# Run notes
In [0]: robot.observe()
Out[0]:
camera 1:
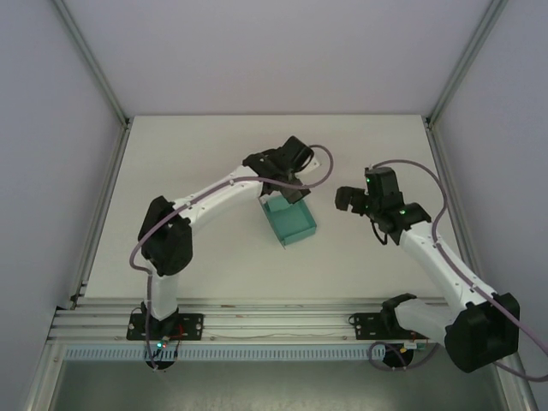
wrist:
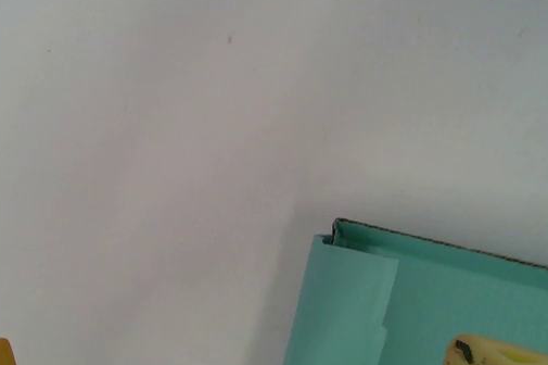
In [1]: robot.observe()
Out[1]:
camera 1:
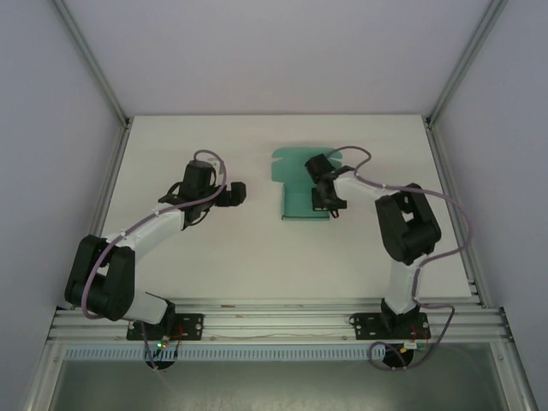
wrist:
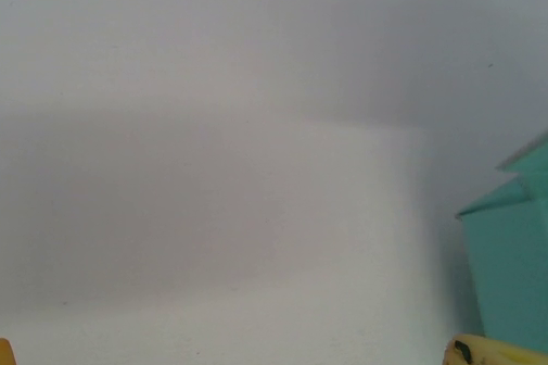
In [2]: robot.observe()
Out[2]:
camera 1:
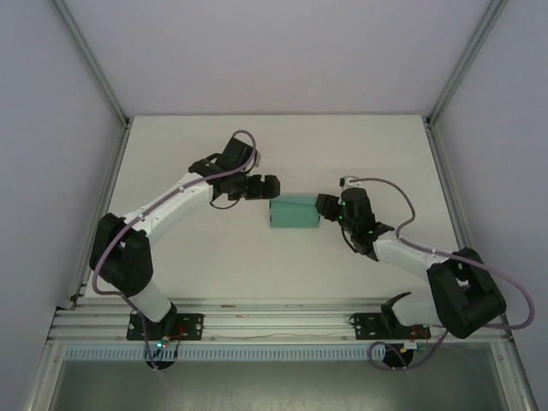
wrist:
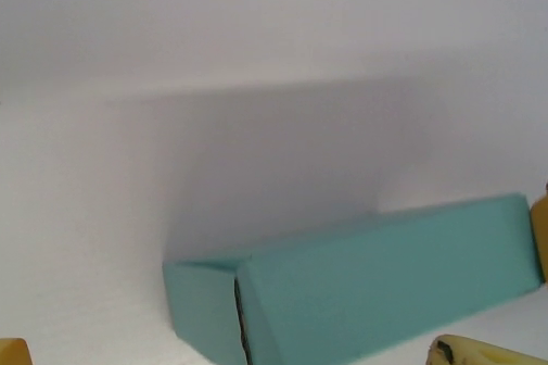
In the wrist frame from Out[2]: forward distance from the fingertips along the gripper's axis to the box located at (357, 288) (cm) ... 5.7
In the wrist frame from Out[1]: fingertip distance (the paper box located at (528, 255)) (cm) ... 15.2
